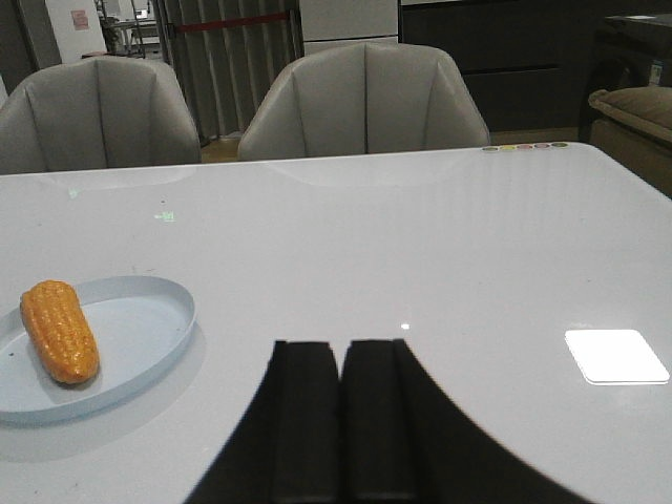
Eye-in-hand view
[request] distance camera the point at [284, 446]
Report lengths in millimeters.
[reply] ~86 millimeters
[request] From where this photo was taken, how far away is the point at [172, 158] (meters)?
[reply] ~1.154 meters
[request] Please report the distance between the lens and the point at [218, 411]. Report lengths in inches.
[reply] ~14.5 inches
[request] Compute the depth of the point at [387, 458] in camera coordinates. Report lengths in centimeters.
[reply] ~8.7 centimeters
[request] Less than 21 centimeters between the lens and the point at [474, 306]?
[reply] no
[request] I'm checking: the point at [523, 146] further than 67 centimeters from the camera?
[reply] yes
